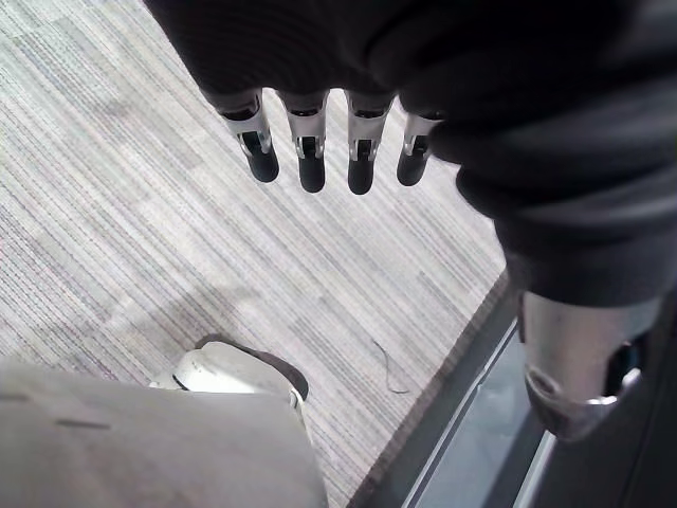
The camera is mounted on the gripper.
how far is it the spot at [109, 87] to the spot at [102, 79]
I need it in centimetres.
1.7 cm
the spot at [48, 277] or the spot at [102, 79] nearer to camera
[A] the spot at [48, 277]
[B] the spot at [102, 79]
[A] the spot at [48, 277]
Checking: how far is the spot at [591, 340] from the spot at [103, 192]?
[A] 63.3 cm
[B] 33.1 cm
[A] 63.3 cm
What's the range from the camera to the spot at [337, 482]?
[A] 51.5 cm
[B] 99.4 cm
[C] 26.7 cm
[A] 51.5 cm
Does the camera see the spot at [109, 87] at a greater distance than the spot at [591, 340]?
[A] Yes
[B] No
[A] Yes
Depth order question: does the spot at [623, 373] come after the spot at [103, 192] going away from the camera?
[A] No
[B] Yes
[A] No
